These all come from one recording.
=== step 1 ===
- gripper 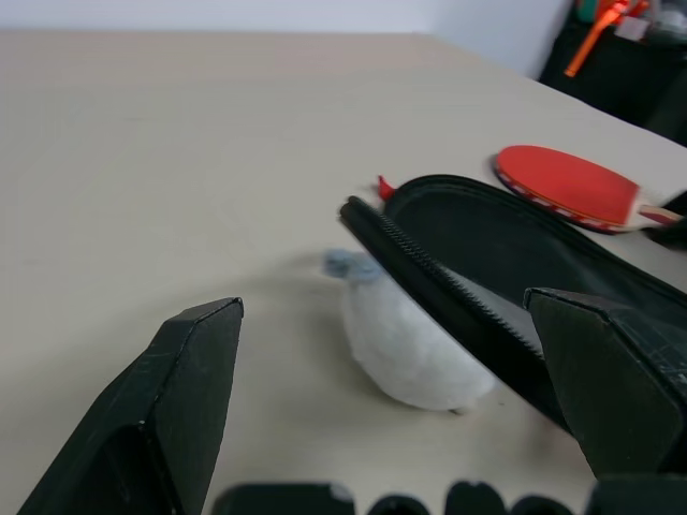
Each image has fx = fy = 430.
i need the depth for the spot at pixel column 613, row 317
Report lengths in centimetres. 7.4
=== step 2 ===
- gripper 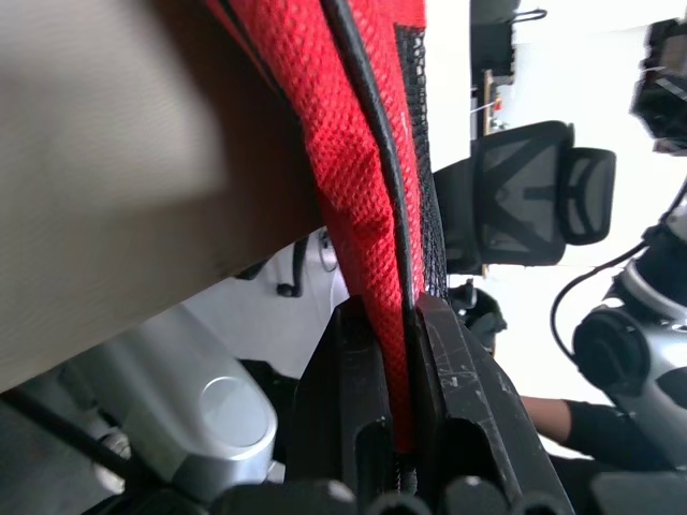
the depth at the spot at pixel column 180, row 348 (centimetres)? 36.4
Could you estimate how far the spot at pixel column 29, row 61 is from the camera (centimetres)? 6.8
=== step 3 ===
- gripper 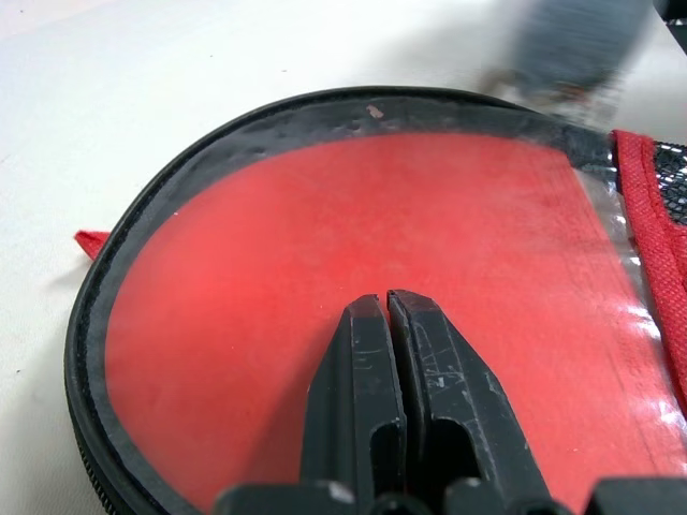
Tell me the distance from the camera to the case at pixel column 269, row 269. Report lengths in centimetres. 12.1
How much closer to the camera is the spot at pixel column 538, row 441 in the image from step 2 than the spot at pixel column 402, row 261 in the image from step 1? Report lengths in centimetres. 6.2
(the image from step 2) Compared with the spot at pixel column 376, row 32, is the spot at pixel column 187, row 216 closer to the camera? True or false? false
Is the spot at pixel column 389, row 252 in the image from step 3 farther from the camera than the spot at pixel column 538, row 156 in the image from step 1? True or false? false
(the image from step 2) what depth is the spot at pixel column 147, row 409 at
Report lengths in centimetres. 33.9
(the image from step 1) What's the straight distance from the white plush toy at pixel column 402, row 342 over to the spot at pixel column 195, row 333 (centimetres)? 9.9
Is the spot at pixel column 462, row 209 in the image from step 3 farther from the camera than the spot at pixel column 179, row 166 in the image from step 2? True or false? true
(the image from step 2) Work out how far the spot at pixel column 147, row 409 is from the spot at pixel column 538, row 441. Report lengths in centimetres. 34.9
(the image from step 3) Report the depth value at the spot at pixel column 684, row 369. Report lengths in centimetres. 9.8
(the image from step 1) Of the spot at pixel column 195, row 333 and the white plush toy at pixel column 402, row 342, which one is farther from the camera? white plush toy at pixel column 402, row 342
